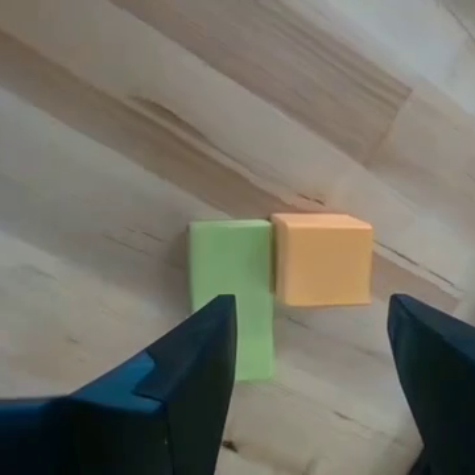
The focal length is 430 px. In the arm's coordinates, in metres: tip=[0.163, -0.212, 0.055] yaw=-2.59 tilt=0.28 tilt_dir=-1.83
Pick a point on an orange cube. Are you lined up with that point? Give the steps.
Orange cube: pixel (322, 259)
Spot straight below the gripper: (287, 274)
Offset right in the image ≈ 0.012 m
Offset up in the image ≈ 0.004 m
Image right, in the arm's axes = (cos(yaw), sin(yaw)) = (cos(-2.59), sin(-2.59)) = (-0.852, -0.524)
Image up, in the arm's axes = (-sin(yaw), cos(yaw)) = (0.524, -0.852)
Move = offset right × image right + offset up × image up = 0.012 × (-0.852, -0.524) + 0.004 × (0.524, -0.852) = (-0.008, -0.010) m
Goal = tip + move = (0.163, -0.212) + (-0.008, -0.010) = (0.155, -0.222) m
Distance to move = √((-0.008)² + (-0.010)²) = 0.013 m
Lined up (within 0.02 m)? 0.013 < 0.02, so yes
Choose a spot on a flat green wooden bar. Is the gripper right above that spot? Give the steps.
Flat green wooden bar: pixel (232, 260)
Spot straight below the gripper: (287, 274)
Offset right in the image ≈ -0.017 m
Offset up in the image ≈ 0.002 m
Image right, in the arm's axes = (cos(yaw), sin(yaw)) = (cos(-2.59), sin(-2.59)) = (-0.852, -0.524)
Image up, in the arm's axes = (-sin(yaw), cos(yaw)) = (0.524, -0.852)
Move = offset right × image right + offset up × image up = -0.017 × (-0.852, -0.524) + 0.002 × (0.524, -0.852) = (0.016, 0.007) m
Goal = tip + move = (0.163, -0.212) + (0.016, 0.007) = (0.179, -0.205) m
Distance to move = √(0.016² + 0.007²) = 0.017 m
Lined up (within 0.02 m)? 0.017 < 0.02, so yes
